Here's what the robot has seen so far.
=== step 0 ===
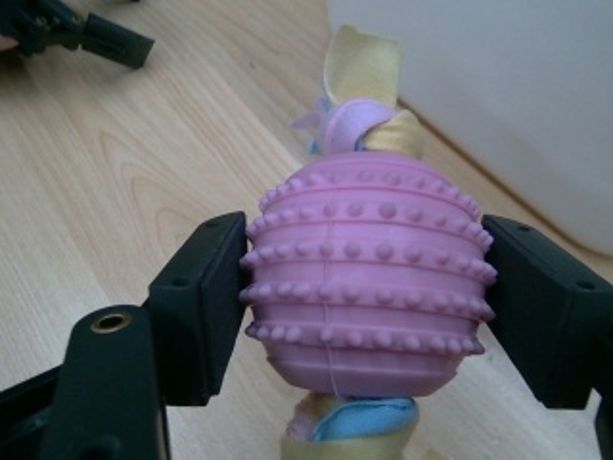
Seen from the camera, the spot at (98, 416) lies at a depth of 5.1 centimetres.
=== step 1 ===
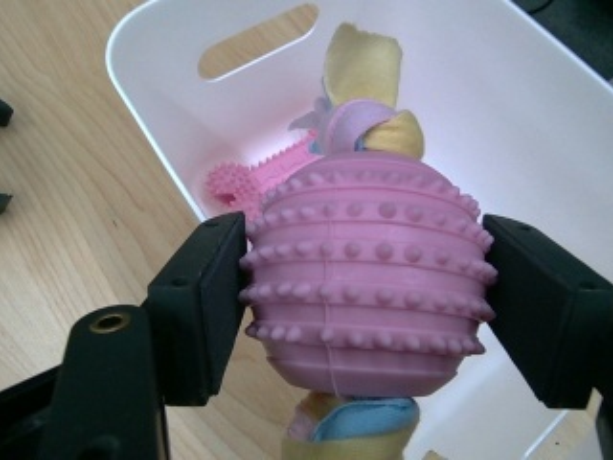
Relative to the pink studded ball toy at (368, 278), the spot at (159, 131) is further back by 15.2 centimetres.
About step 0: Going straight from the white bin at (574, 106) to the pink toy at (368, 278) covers 13.6 centimetres.
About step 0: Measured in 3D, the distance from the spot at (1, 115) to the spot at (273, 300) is 30.1 centimetres.
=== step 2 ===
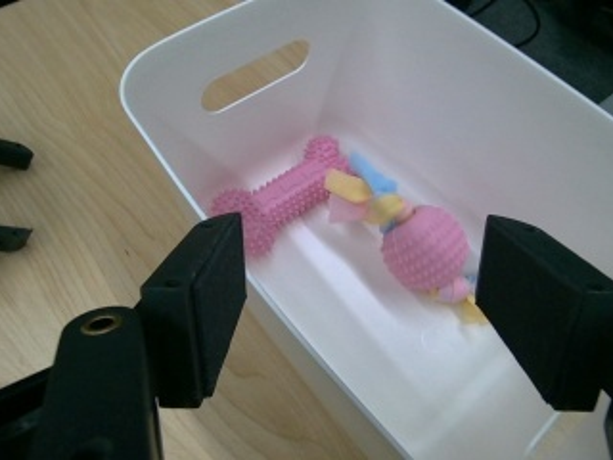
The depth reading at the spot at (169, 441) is 26.1 centimetres.
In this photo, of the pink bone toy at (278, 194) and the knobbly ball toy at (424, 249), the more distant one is the pink bone toy.
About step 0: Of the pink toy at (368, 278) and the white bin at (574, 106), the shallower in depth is the pink toy.
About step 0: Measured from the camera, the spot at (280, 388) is 19.0 centimetres away.
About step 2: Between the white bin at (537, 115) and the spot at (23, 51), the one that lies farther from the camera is the spot at (23, 51).
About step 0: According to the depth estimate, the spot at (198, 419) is 18.7 centimetres from the camera.
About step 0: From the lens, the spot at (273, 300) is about 7.8 centimetres away.
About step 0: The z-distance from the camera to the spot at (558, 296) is 6.9 centimetres.
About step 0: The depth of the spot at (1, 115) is 28.7 centimetres.
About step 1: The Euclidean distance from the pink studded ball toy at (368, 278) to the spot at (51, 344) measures 27.3 centimetres.
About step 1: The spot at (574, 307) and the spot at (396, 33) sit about 24.4 centimetres from each other.
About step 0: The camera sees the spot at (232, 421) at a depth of 18.6 centimetres.
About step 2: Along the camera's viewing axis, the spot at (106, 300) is 30.5 centimetres out.
